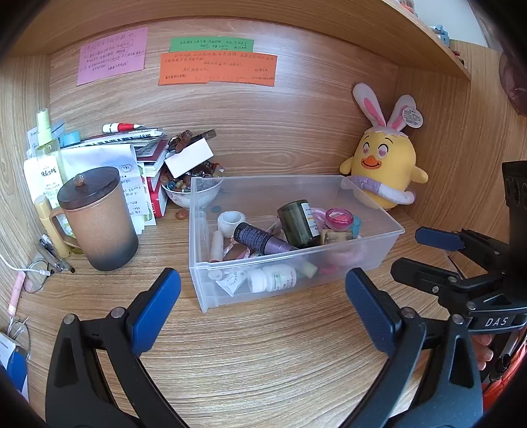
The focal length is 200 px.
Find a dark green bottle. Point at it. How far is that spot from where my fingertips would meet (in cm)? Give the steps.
Where the fingertips would meet: pixel (263, 265), depth ≈ 13.1 cm
Dark green bottle: pixel (298, 224), depth ≈ 23.3 cm
Forward = object depth - fingertip depth = 23.3 - 13.1 = 10.2 cm
Right of the fingertips ≈ 4.1 cm
Down from the fingertips ≈ -2.2 cm
Total distance = √(forward² + right² + down²) = √(10.2² + 4.1² + (-2.2)²) = 11.2 cm
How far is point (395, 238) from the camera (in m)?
0.225
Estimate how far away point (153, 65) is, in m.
0.239
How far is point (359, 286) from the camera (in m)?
0.090
